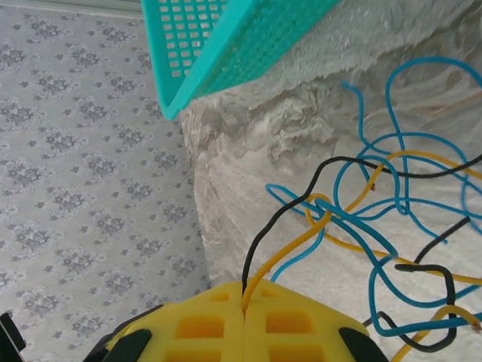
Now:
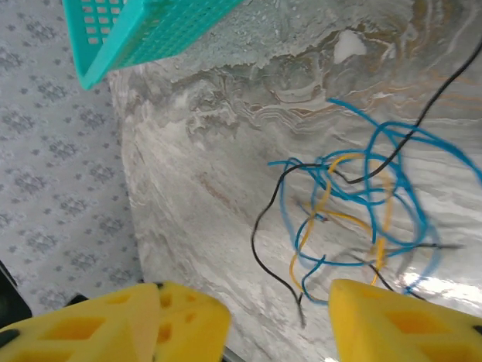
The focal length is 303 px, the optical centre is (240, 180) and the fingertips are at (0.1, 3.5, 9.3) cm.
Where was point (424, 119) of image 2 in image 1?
out of view
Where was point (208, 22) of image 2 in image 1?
[289, 40]
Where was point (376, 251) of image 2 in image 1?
out of view
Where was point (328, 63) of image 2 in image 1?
[471, 41]
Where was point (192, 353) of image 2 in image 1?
out of view
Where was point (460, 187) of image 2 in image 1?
out of view
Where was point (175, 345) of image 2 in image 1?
out of view
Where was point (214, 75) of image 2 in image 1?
[302, 91]
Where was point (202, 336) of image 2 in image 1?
out of view
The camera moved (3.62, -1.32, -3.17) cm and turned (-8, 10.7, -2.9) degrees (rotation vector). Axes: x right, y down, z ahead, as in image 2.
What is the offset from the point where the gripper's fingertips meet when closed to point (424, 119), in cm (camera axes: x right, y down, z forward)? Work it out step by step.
Same point in image 1: out of view, so can't triangulate
Depth ≈ 15.4 cm
Right of the camera = (x − centre x) × depth / focal length = (424 − 240) × 15.4 / 303 = 9.4 cm
Down from the camera = (y − centre y) × depth / focal length = (119 − 180) × 15.4 / 303 = -3.1 cm
From the fingertips = (right, down, depth) − fingertips = (9.4, -3.1, 15.4) − (0.1, 3.5, 9.3) = (9.3, -6.6, 6.1) cm
If I closed now, would that point be between the fingertips? no
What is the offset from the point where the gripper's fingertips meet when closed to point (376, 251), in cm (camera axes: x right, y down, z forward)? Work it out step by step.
Same point in image 1: out of view, so can't triangulate
Depth ≈ 18.9 cm
Right of the camera = (x − centre x) × depth / focal length = (376 − 240) × 18.9 / 303 = 8.5 cm
Down from the camera = (y − centre y) × depth / focal length = (251 − 180) × 18.9 / 303 = 4.4 cm
From the fingertips = (right, down, depth) − fingertips = (8.5, 4.4, 18.9) − (0.1, 3.5, 9.3) = (8.4, 0.9, 9.6) cm
If I closed now, would that point be between the fingertips? no
